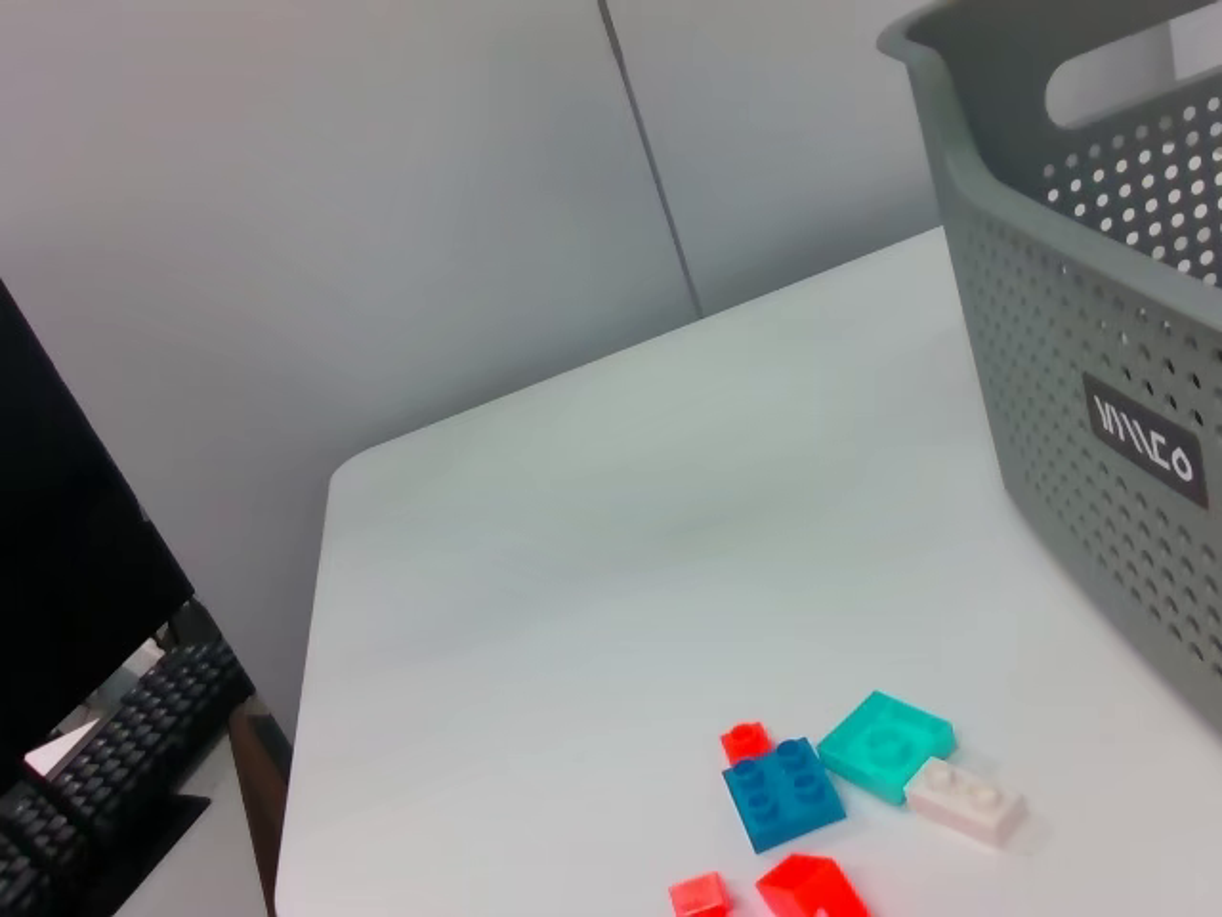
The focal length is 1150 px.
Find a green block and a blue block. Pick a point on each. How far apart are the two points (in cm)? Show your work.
Green block: at (881, 746), depth ~ 38.1 cm
Blue block: at (783, 791), depth ~ 37.7 cm
Gap across the image ~ 3.5 cm
Depth gap = 38.1 - 37.7 = 0.4 cm
Total distance = sqrt(gap across the image**2 + depth gap**2) = sqrt(3.5**2 + 0.4**2) = 3.5 cm
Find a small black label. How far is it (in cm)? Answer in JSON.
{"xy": [1159, 447], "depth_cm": 30.6}
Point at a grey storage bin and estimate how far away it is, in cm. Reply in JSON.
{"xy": [1083, 230], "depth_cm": 30.4}
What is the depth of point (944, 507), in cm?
49.6
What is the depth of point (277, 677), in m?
0.865
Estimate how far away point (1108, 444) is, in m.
0.339
